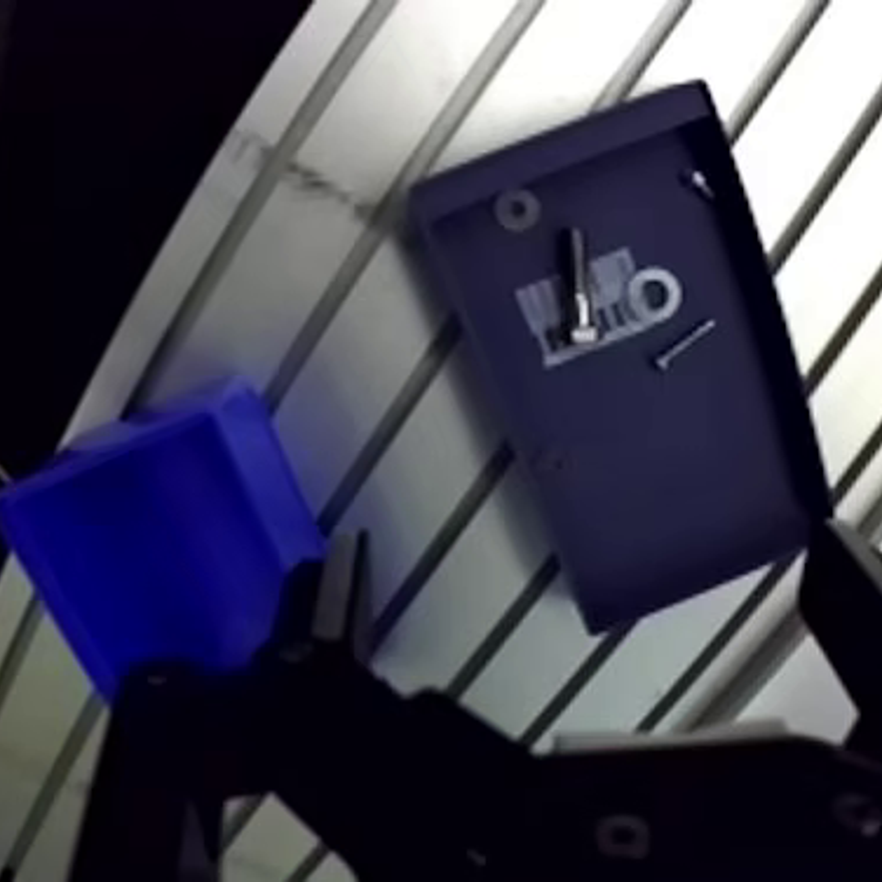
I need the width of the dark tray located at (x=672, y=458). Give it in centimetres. My estimate is 12.6 centimetres.
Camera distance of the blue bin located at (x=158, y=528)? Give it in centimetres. I'd estimate 40.1 centimetres.
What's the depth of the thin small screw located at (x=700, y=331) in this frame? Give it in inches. The depth is 14.6 inches.
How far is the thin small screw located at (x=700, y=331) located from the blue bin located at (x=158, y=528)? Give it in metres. Around 0.257 metres.
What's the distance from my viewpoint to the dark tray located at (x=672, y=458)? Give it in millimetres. 392 millimetres or so.
